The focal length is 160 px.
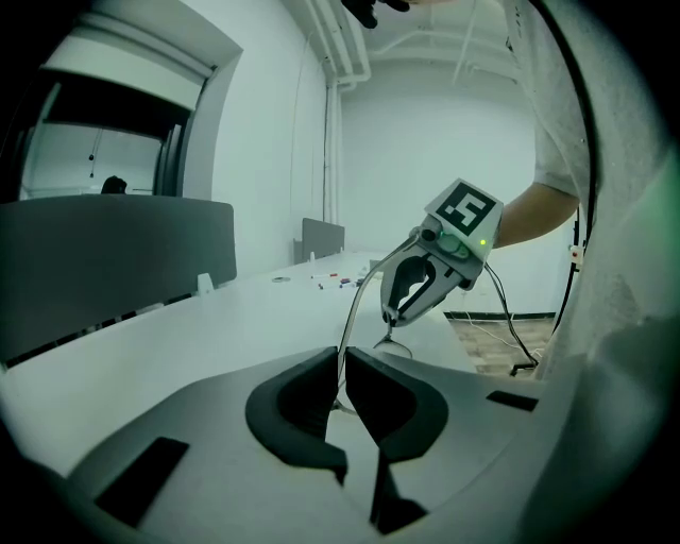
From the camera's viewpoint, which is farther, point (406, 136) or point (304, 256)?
point (406, 136)

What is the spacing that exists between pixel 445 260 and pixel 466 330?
1843 millimetres

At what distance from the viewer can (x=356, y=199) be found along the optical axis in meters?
1.61

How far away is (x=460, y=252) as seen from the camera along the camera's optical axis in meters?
0.17

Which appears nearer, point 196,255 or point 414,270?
point 414,270

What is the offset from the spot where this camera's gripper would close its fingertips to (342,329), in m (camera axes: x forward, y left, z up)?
(0.148, 0.007, -0.046)

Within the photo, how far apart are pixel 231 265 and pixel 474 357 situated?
1741mm

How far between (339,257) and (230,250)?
31.91 inches

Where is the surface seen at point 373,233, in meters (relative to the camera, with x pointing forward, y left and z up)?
(1.642, -0.331, 0.388)

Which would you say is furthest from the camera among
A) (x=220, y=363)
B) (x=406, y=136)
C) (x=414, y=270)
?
(x=406, y=136)

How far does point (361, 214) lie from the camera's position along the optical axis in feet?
5.35

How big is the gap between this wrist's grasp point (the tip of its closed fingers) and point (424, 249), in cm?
16.0

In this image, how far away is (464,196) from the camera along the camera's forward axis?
15.1cm

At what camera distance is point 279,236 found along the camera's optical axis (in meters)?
0.84

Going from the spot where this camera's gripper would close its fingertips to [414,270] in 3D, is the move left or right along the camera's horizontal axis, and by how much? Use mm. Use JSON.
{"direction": "right", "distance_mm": 99}

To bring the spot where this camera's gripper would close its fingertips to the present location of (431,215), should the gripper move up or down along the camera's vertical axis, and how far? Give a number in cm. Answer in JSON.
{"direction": "up", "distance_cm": 12.2}

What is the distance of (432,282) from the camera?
0.18 meters

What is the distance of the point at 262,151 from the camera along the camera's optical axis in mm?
615

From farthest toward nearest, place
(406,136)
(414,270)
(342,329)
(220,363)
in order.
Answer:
(406,136)
(342,329)
(414,270)
(220,363)

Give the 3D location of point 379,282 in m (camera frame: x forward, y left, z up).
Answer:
(0.554, -0.133, -0.042)

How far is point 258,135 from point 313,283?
2.377ft

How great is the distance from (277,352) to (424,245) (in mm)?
243

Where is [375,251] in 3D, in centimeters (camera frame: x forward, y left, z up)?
(167.0, -35.6, 20.0)

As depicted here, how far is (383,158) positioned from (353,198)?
1.771 ft

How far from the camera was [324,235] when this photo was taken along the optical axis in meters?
1.16

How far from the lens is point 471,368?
0.15 meters

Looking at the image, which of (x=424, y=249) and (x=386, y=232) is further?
(x=386, y=232)
